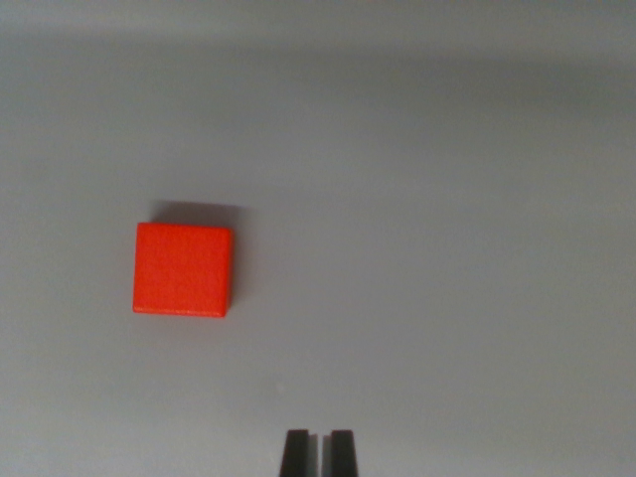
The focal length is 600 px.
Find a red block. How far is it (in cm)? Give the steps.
Location: (182, 260)
Edge pixels: (136, 267), (230, 273)
Apparent size = sqrt((230 - 136)^2 + (273 - 267)^2) = 94 px
True size ≈ 4.4 cm
Distance from the camera = focal length * true size / apparent size = 600 * 4.4 / 94 = 28.1 cm
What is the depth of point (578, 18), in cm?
31.4
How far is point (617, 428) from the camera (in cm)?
32.6
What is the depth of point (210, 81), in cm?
30.9
